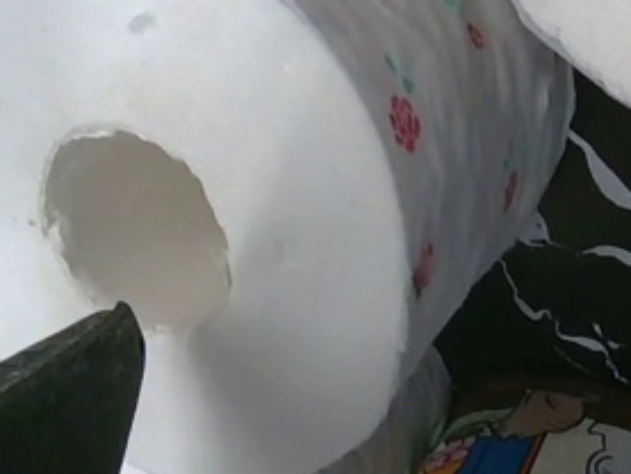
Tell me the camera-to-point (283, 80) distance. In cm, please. 13.3
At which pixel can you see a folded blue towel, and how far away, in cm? folded blue towel not found
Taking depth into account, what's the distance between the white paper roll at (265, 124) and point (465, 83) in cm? 4.3
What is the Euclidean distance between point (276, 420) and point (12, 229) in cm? 6.2
